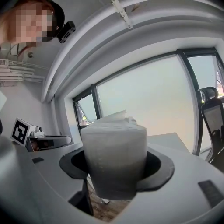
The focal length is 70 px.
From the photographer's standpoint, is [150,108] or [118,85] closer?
[150,108]

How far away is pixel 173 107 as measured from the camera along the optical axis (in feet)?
2.306

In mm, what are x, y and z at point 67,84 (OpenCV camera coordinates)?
(-1057, -647, 1344)

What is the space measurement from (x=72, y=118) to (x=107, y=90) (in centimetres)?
123.2

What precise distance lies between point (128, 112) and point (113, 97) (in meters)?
0.380

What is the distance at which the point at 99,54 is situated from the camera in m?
0.764

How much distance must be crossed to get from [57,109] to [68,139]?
2.371m

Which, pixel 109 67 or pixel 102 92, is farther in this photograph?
pixel 102 92

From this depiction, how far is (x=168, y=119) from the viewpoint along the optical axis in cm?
75.8

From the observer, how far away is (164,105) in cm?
76.5

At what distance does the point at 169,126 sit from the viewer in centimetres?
75.3

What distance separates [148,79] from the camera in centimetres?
82.3

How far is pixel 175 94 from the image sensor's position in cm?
66.0

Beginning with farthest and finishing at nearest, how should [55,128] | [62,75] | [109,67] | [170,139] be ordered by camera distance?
[55,128], [62,75], [109,67], [170,139]

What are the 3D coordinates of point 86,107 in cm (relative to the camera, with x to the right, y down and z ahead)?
(-68.2, -12.0, 170.7)

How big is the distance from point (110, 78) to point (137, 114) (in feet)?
2.529

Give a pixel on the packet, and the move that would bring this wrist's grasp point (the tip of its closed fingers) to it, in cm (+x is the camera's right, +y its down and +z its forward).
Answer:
[116, 157], offset (0.4, -0.2, -4.5)

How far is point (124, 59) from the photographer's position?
2.317 ft
